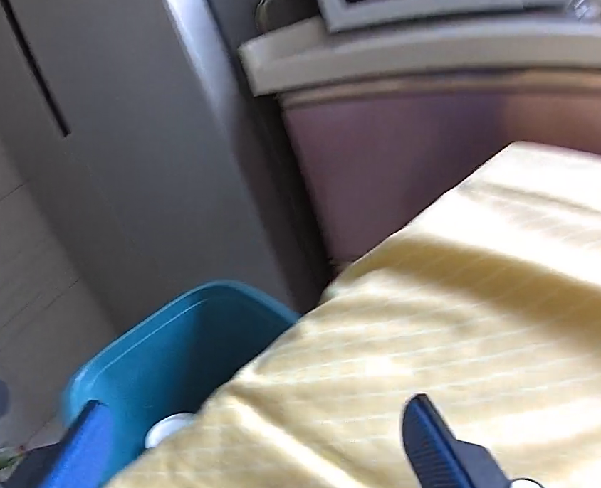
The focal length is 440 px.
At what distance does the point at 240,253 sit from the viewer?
2.635ft

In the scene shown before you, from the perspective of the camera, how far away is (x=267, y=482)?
141 millimetres

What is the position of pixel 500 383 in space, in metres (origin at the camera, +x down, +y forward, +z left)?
(0.062, 0.183, -0.095)

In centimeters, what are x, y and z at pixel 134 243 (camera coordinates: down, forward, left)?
(-0.6, 98.9, 39.2)

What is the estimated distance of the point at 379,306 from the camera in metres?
0.249

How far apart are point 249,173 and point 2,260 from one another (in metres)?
0.929

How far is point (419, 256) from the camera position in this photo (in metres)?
0.273

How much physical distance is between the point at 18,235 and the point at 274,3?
3.334 feet

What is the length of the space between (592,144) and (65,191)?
44.98 inches

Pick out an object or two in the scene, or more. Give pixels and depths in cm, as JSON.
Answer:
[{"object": "blue bin", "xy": [174, 362], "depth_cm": 40.0}, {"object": "yellow cloth", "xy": [501, 369], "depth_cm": 18.9}]

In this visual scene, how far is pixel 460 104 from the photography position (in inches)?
20.90

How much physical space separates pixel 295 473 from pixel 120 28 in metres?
0.714

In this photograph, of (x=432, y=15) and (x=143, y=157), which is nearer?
(x=432, y=15)

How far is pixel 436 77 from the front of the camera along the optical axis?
528 millimetres

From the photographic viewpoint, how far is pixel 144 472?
0.155 m

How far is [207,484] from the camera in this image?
5.70 inches

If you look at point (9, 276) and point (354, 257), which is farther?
point (9, 276)
